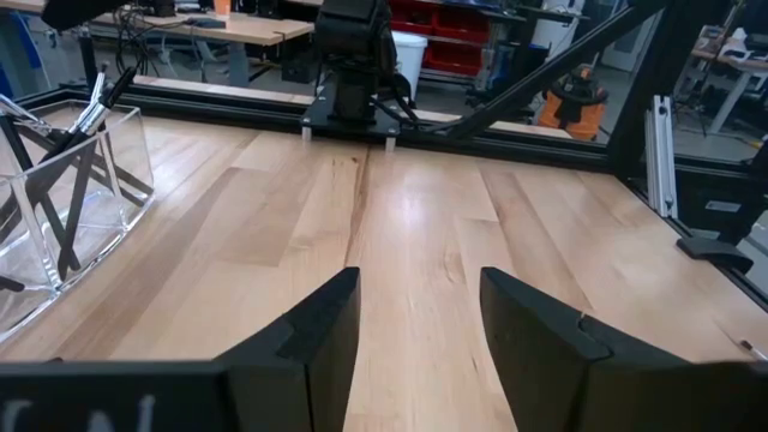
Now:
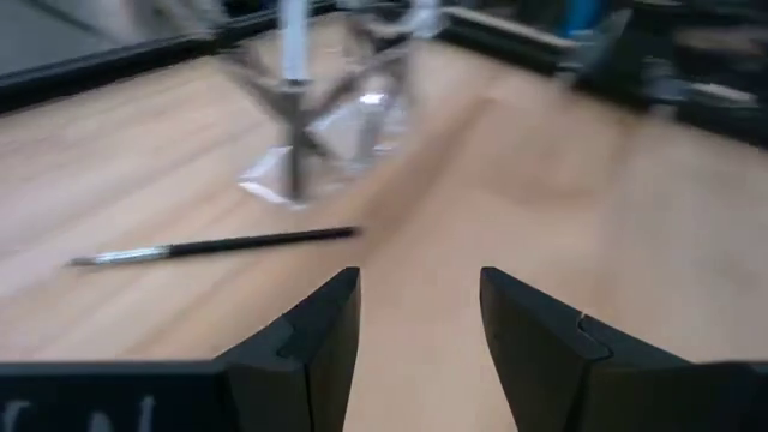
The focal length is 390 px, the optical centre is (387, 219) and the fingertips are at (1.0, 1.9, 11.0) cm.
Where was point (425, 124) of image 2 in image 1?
[162, 210]
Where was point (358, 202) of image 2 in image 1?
[71, 315]
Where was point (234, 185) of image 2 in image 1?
out of view
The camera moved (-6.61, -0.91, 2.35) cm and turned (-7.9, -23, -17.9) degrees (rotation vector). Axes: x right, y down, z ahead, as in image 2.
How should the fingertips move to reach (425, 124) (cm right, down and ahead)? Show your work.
Match in image 1: (162, 210)
Lens distortion: small
Corrected for the turn = (162, 210) rotated by (7.9, 23, 17.9) degrees = (354, 121)
Shift in x = 354 - 425 = -71 px
Pixels from centre = 354 - 387 = -33 px
Depth = (focal length · move right - pixels from centre · move ahead) / shift = (390 · (-6.61) - (-33) · 2.35) / (-71) = (-2577.9 - (-77.55)) / (-71) = -2500.35 / (-71) = 35.2 cm
Right of the camera = (x - centre x) · depth / focal length = (425 - 387) · 35.2 / 390 = 3.4 cm
Down from the camera = (y - centre y) · depth / focal length = (124 - 219) · 35.2 / 390 = -8.6 cm
From the fingertips = (right, down, depth) - fingertips = (3.4, -8.6, 35.2) - (1.0, 1.9, 11.0) = (2.4, -10.5, 24.2) cm
If I closed now, would that point be between the fingertips? no
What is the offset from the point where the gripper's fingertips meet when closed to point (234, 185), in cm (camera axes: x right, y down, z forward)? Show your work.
Match in image 1: out of view, so can't triangulate
Depth ≈ 25.1 cm
Right of the camera = (x - centre x) · depth / focal length = (234 - 387) · 25.1 / 390 = -9.8 cm
Down from the camera = (y - centre y) · depth / focal length = (185 - 219) · 25.1 / 390 = -2.2 cm
From the fingertips = (right, down, depth) - fingertips = (-9.8, -2.2, 25.1) - (1.0, 1.9, 11.0) = (-10.8, -4.1, 14.1) cm
If I closed now, would that point be between the fingertips? no
